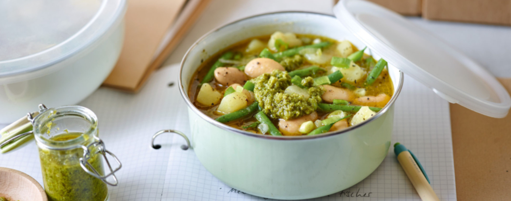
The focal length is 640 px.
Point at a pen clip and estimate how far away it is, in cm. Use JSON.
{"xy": [419, 166], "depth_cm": 50.0}
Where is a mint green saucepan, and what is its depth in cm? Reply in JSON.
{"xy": [284, 153], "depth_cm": 44.0}
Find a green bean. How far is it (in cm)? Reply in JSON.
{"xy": [343, 108], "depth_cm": 48.4}
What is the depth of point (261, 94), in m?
0.488
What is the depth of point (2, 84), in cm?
48.2
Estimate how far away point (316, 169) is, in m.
0.453
